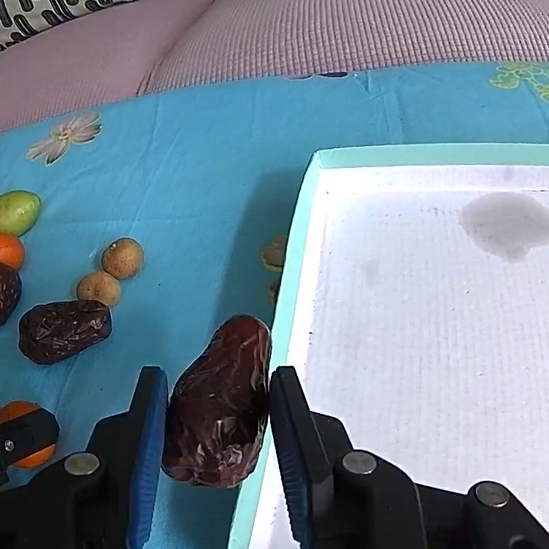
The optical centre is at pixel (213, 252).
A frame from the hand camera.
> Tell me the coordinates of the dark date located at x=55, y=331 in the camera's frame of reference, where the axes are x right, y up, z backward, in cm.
-8.7, -3.6, -23.4
